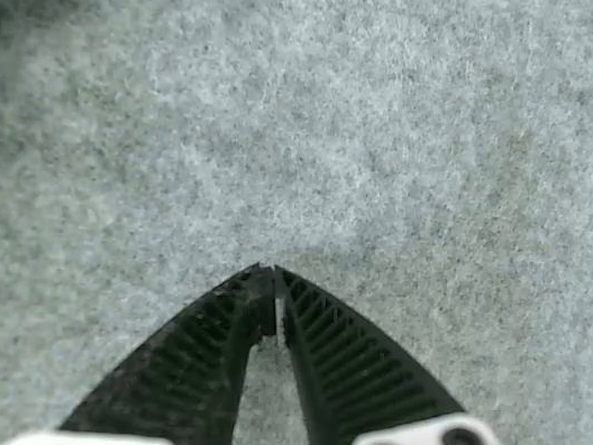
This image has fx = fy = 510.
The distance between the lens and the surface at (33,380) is 15 centimetres.
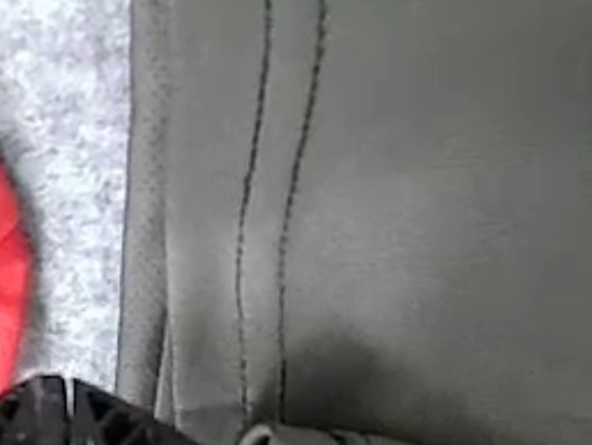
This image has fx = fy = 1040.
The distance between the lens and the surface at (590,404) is 19 centimetres.
